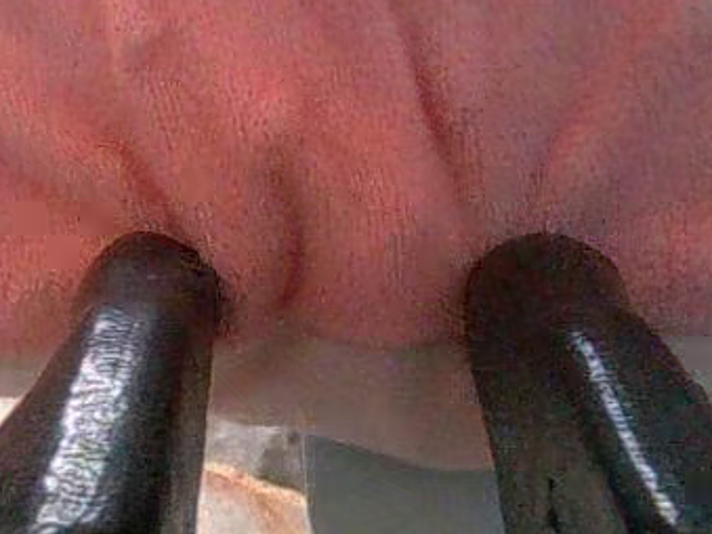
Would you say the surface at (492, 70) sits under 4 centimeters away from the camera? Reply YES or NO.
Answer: NO
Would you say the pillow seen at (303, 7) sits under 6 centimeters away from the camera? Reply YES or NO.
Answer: NO
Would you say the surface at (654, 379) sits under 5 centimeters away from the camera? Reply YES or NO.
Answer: NO
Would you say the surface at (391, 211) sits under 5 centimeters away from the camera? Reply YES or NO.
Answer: NO
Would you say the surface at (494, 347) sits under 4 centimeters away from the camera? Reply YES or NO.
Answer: NO
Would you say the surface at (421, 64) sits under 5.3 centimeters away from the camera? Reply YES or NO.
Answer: NO
